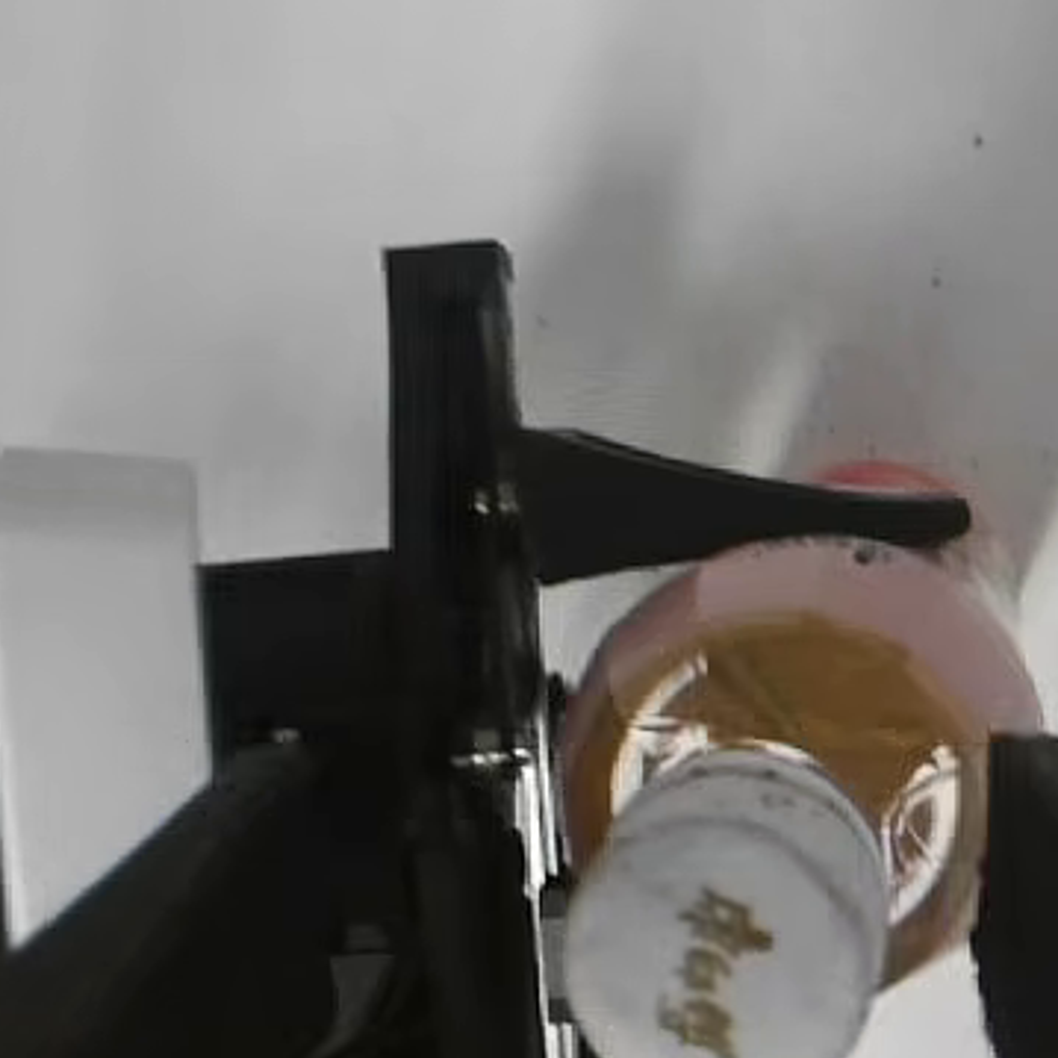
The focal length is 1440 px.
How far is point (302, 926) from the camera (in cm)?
11.4
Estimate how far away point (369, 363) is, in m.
0.36
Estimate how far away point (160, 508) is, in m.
0.15
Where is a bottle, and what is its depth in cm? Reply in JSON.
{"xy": [826, 853], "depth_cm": 12.1}
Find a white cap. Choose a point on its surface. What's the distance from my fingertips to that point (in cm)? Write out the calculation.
Where the fingertips would meet: pixel (653, 850), depth ≈ 12.1 cm
White cap: pixel (729, 918), depth ≈ 11.9 cm
Ahead = object depth - fingertip depth = 11.9 - 12.1 = -0.2 cm
Right of the fingertips ≈ 0.6 cm
Down from the fingertips ≈ 0.5 cm
Total distance = sqrt(ahead^2 + right^2 + down^2) = sqrt((-0.2)^2 + 0.6^2 + 0.5^2) = 0.8 cm
